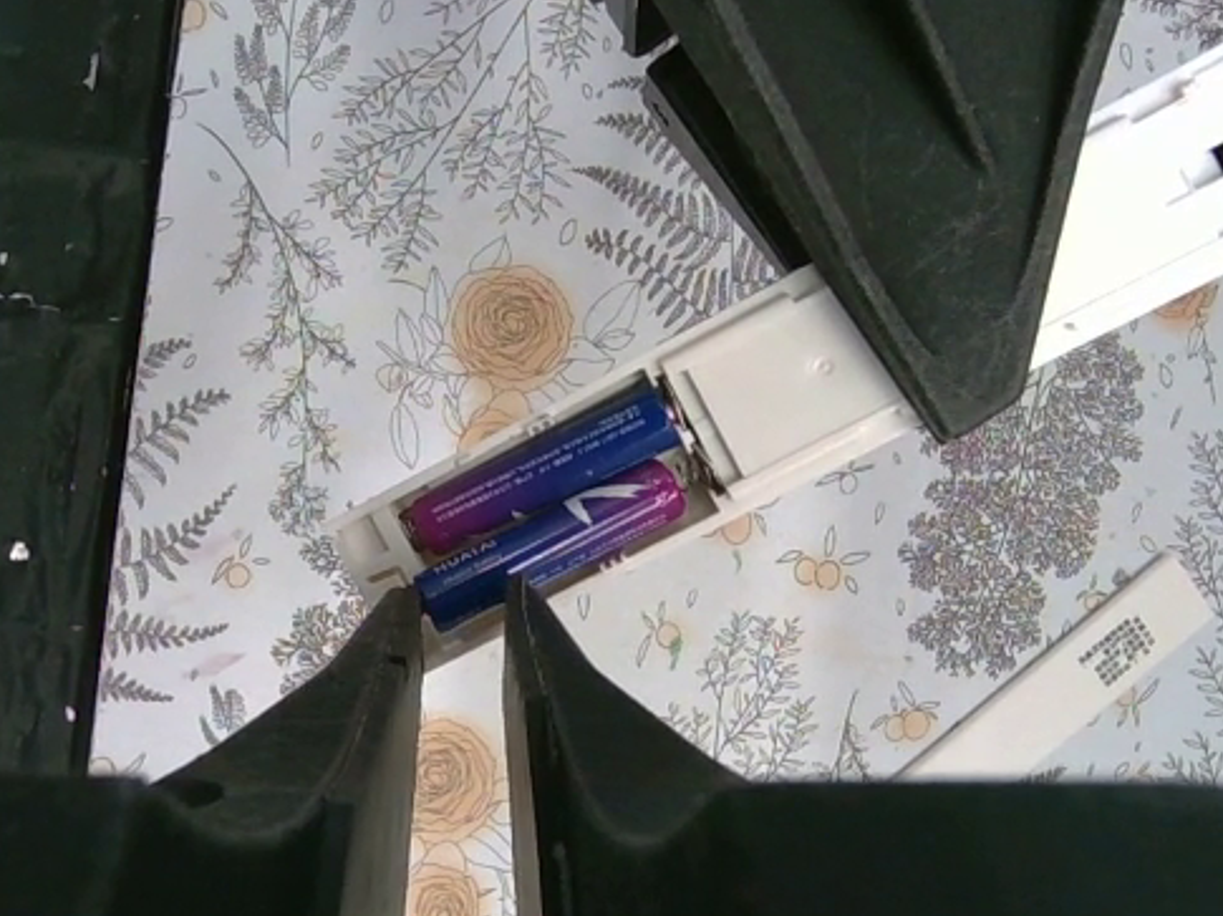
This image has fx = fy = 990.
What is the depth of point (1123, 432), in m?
0.344
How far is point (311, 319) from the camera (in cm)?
31.0
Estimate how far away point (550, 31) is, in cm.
31.8
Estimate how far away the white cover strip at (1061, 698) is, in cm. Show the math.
Real span ≈ 2.8 cm
Edge pixels: (1033, 663), (1084, 726)
Apparent span = √((1084 - 1033)² + (726 - 663)²) = 81 px
Distance from the camera = focal length · real span / apparent span = 990 · 2.8 / 81 = 34.2 cm
